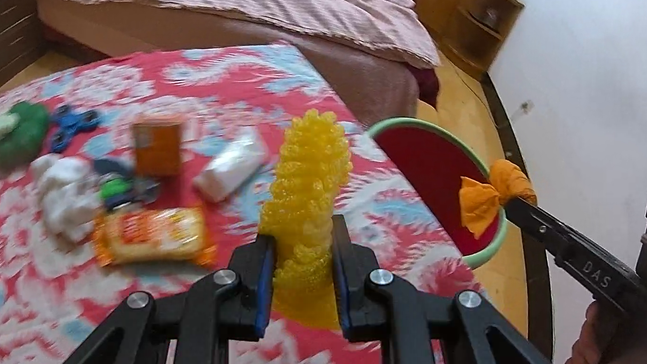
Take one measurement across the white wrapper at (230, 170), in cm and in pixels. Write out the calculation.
Physical span ≈ 7.7 cm
Edge pixels: (204, 198), (261, 137)
Span in pixels = √((261 − 204)² + (198 − 137)²) = 83 px
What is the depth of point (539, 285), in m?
0.80
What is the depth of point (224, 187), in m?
0.23
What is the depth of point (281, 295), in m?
0.10
